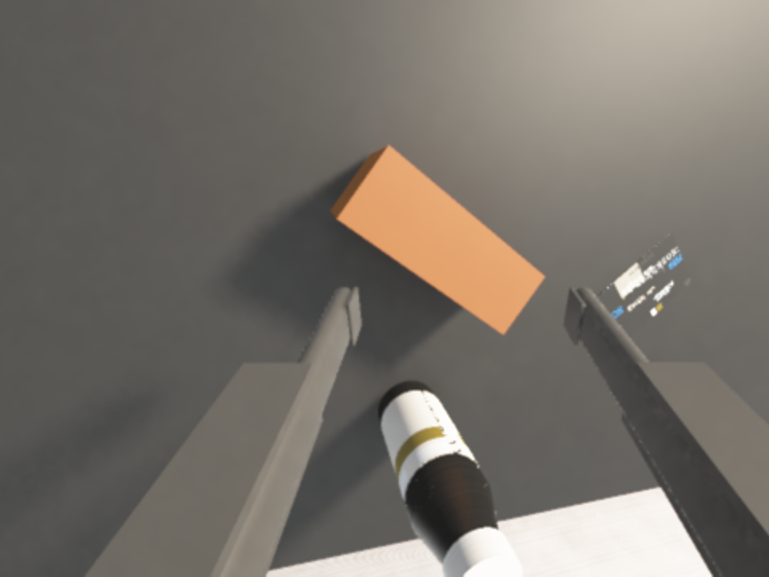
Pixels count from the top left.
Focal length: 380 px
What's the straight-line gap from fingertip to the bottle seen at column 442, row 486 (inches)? 3.5
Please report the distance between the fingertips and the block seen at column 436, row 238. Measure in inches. 2.1
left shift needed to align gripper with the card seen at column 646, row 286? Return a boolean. False
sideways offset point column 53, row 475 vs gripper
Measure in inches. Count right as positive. -8.7
